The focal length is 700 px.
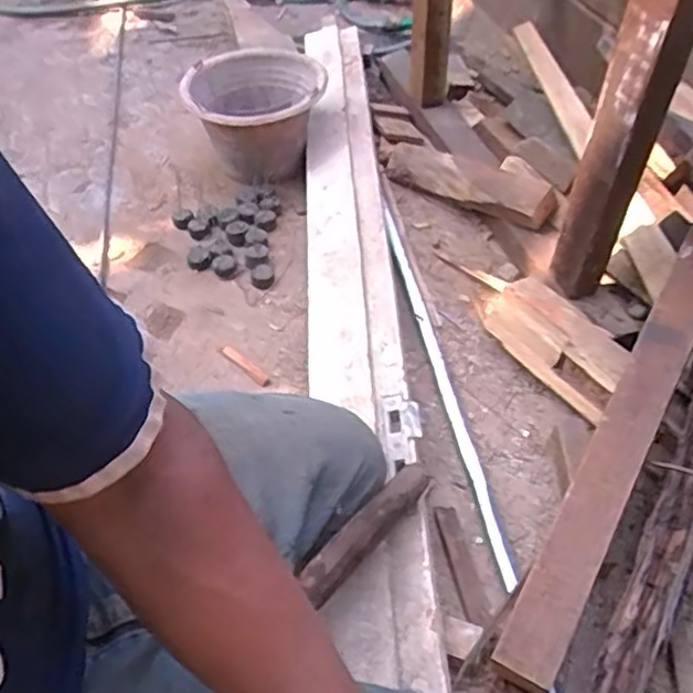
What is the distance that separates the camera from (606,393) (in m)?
0.842

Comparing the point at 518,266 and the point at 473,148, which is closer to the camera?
the point at 518,266

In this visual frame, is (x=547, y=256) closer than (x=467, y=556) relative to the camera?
No

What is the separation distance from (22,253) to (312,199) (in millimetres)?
899

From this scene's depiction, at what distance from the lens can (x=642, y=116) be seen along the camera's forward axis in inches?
30.34

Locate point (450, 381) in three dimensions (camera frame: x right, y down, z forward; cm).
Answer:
(13.8, 4.6, 92.0)

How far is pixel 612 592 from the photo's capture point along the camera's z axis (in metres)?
0.725

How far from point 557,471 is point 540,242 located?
374mm

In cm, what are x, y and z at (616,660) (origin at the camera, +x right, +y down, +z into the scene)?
(24.1, 28.1, 62.2)

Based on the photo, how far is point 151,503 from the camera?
336 mm

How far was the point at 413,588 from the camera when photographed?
66.4cm

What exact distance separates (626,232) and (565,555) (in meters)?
0.540

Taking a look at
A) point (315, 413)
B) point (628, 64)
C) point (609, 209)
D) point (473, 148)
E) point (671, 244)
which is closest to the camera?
point (315, 413)

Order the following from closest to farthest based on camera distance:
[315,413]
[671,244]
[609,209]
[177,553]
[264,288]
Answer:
[177,553]
[315,413]
[609,209]
[671,244]
[264,288]

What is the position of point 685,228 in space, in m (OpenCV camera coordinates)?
(0.451, -0.156, 0.924)

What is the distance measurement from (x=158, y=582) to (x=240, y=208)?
0.907 meters

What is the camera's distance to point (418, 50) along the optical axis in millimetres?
1343

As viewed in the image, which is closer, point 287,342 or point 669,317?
point 669,317

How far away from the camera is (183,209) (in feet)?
3.871

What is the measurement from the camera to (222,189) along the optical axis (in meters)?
1.209

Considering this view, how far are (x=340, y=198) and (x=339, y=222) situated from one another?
0.203 ft

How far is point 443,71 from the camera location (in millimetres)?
1407

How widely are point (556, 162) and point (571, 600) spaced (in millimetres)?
699
